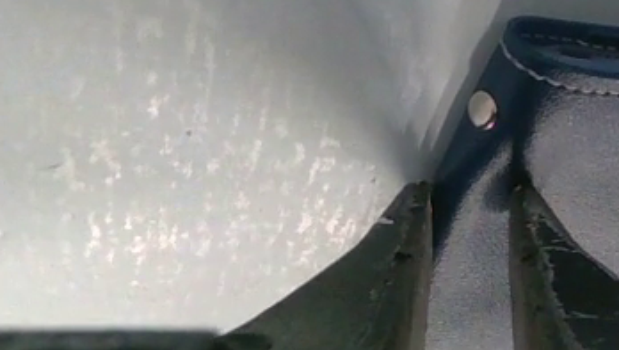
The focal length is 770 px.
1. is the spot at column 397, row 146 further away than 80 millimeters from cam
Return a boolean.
True
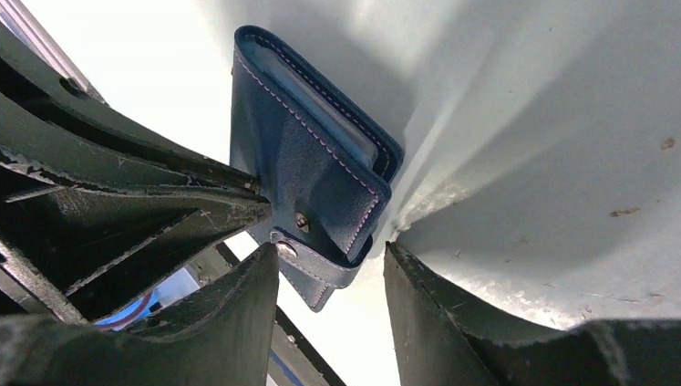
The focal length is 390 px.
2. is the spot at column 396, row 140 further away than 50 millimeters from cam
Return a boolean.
True
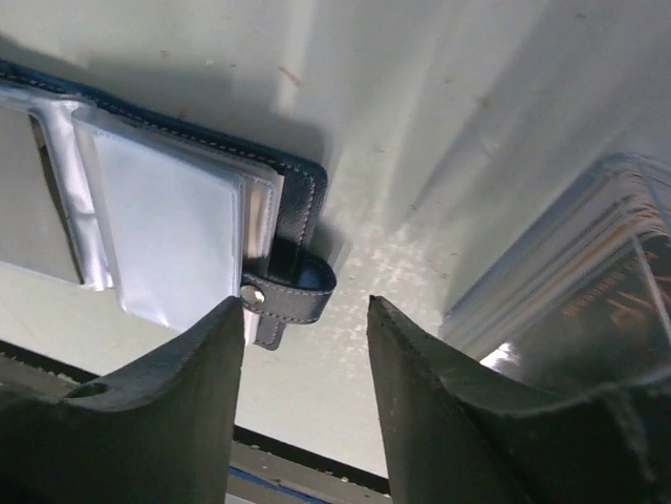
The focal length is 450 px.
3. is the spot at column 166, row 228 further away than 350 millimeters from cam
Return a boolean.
False
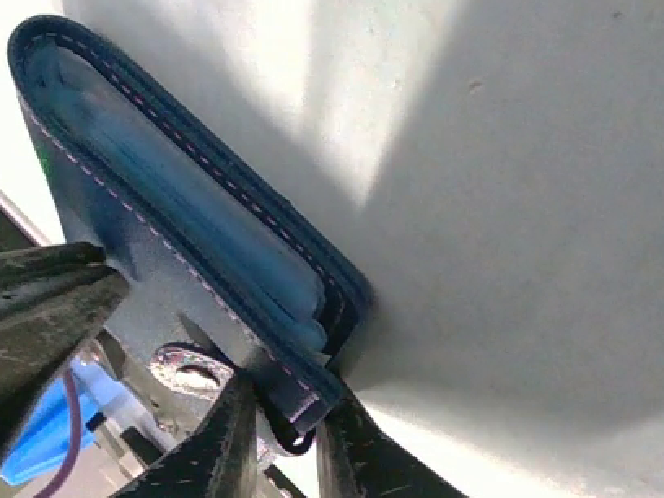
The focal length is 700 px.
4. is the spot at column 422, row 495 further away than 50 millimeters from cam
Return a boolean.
True
